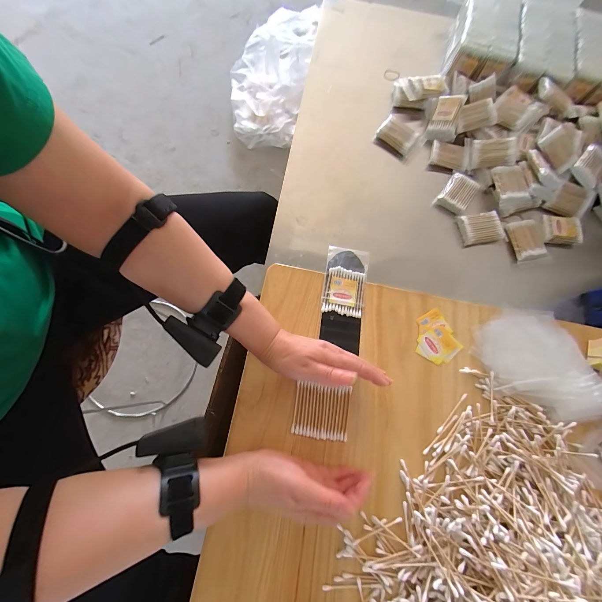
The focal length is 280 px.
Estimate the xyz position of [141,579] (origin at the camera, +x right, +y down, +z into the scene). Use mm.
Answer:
(-249, 434, 444)

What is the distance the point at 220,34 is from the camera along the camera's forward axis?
1236 millimetres

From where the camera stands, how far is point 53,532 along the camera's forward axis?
0.765 ft

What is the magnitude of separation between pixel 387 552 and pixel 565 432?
0.974 feet

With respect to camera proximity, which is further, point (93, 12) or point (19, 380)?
point (93, 12)

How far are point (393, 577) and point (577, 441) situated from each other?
0.31 metres

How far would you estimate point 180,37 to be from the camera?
1.15m

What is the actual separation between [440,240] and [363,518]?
46.8 centimetres

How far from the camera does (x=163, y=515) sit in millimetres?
264

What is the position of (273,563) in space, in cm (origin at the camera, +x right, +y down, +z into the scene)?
(-3.3, 31.6, 34.2)

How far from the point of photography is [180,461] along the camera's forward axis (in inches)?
11.81

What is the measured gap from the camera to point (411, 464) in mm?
379

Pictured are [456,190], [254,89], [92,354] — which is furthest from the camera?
[254,89]

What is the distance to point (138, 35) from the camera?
114.0cm

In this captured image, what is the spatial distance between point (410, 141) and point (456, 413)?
0.52 metres

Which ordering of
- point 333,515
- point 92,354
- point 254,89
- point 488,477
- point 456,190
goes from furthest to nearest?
point 254,89 → point 456,190 → point 92,354 → point 488,477 → point 333,515

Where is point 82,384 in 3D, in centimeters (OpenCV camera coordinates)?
(-34.6, 13.2, 45.2)

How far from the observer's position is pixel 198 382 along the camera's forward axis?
0.89m

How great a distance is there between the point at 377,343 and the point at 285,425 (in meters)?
0.18

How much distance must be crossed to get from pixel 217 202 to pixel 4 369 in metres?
0.39

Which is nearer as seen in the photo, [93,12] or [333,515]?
[333,515]

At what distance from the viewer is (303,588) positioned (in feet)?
1.10

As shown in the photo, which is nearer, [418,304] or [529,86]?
[418,304]
